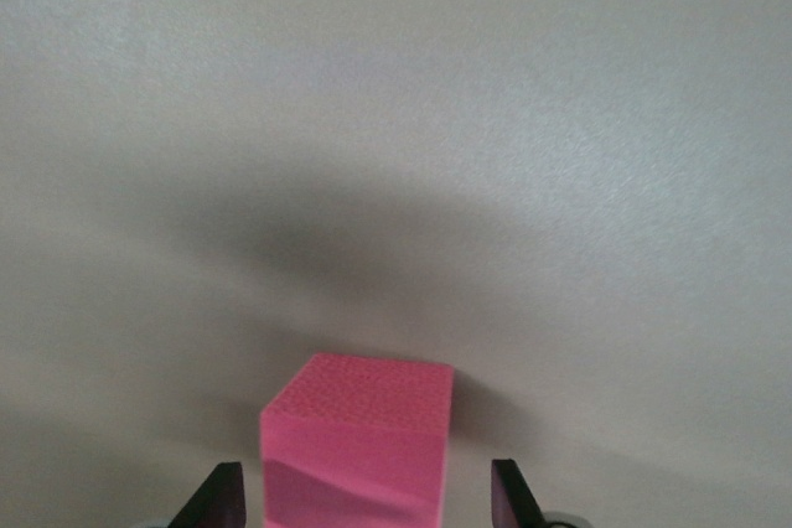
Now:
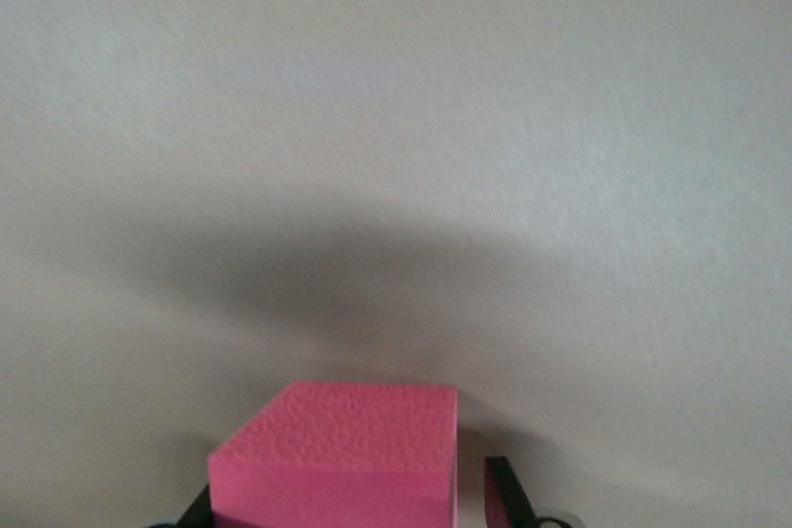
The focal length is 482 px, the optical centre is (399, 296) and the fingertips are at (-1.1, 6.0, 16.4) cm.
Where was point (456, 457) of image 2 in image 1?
[451, 423]
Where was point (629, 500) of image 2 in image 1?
[618, 470]
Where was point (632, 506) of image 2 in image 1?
[622, 476]
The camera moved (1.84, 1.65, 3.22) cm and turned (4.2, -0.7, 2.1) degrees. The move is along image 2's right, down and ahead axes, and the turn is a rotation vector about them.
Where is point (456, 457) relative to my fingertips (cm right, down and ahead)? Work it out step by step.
In image 1: (451, 423)
Lens distortion: small
Corrected for the turn = (451, 423) rotated by (-4.2, 0.7, -2.1) degrees = (464, 460)
Disparity in x = 464 - 456 = 8 px, too small to triangulate
Depth: about 14.8 cm
Right of the camera = (x - centre x) * depth / focal length = (456 - 399) * 14.8 / 482 = 1.8 cm
Down from the camera = (y - centre y) * depth / focal length = (457 - 296) * 14.8 / 482 = 4.9 cm
From the fingertips = (right, down, depth) - fingertips = (1.8, 4.9, 14.8) - (-1.1, 6.0, 16.4) = (2.9, -1.1, -1.6) cm
Would closing now pinch that exact spot? maybe
